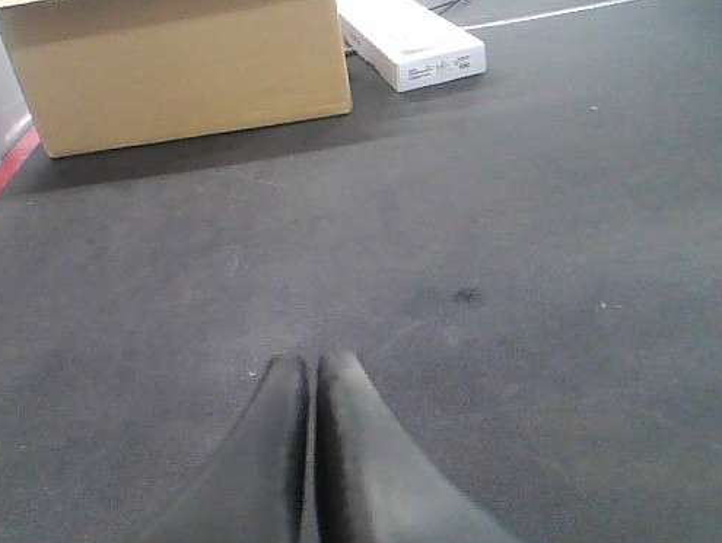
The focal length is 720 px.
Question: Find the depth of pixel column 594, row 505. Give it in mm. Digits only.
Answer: 424

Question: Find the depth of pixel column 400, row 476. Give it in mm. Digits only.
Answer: 84

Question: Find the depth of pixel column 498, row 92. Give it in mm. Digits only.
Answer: 1005

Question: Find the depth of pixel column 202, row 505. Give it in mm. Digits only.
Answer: 77

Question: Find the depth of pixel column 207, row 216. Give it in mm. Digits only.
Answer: 801

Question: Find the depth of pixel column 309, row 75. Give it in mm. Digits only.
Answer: 982

